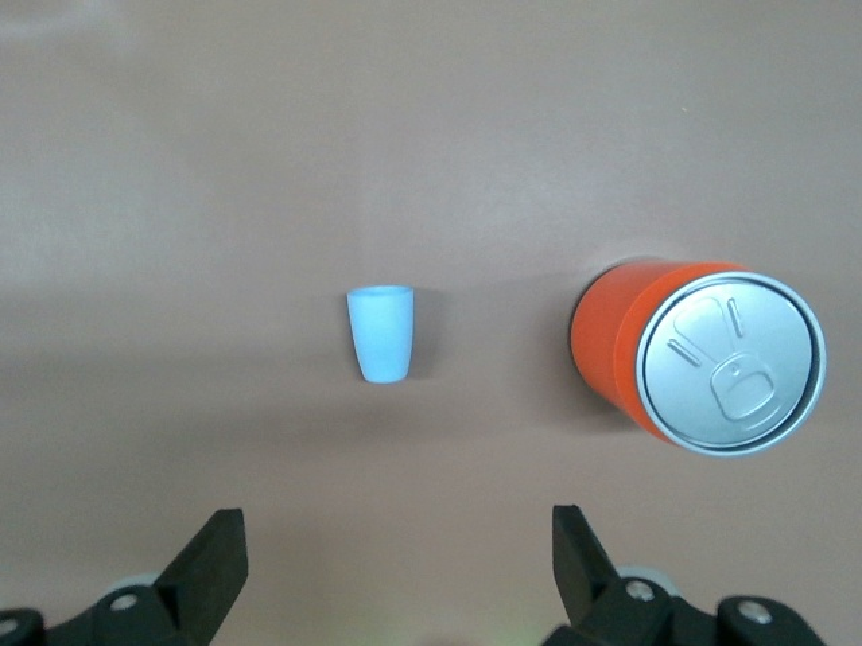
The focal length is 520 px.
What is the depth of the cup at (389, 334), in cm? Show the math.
True span ≈ 7.1 cm
Opposite edges: (352, 334), (412, 334)
Span in the image = 412 − 352 = 60 px
Distance from the camera = focal length × true span ÷ span in the image = 520 × 7.1 ÷ 60 = 61.5 cm
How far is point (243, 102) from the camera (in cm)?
62.0
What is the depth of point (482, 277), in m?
0.643
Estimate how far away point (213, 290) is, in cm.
65.2
